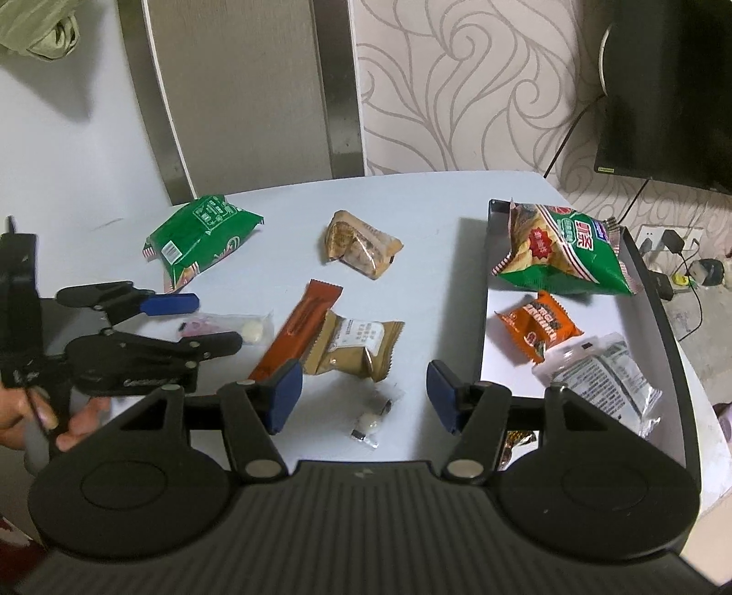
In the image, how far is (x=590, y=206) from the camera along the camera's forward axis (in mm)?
649

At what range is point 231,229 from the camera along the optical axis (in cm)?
35.0

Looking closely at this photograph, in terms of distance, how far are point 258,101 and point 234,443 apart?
0.547 metres

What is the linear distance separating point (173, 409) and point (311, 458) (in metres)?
0.151

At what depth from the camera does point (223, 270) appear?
0.354 meters

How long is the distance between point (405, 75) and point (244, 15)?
285mm

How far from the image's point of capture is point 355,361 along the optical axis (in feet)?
0.750

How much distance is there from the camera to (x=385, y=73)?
49.3cm

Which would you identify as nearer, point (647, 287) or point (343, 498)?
point (343, 498)

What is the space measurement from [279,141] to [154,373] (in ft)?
1.503

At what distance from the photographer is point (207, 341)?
218 millimetres

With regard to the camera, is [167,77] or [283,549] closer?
[283,549]

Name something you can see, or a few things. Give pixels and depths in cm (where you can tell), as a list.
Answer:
- black tray [658,320]
- small wrapped candy [373,418]: 21.3 cm
- green chip bag [562,251]: 24.8 cm

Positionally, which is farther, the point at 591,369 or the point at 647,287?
the point at 647,287

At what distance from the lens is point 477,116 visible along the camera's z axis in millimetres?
540

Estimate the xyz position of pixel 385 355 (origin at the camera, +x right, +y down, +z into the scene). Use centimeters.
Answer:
(1.5, 4.7, 23.1)

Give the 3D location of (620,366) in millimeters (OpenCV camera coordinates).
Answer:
(178, 55, 184)

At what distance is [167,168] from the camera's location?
53.6 centimetres
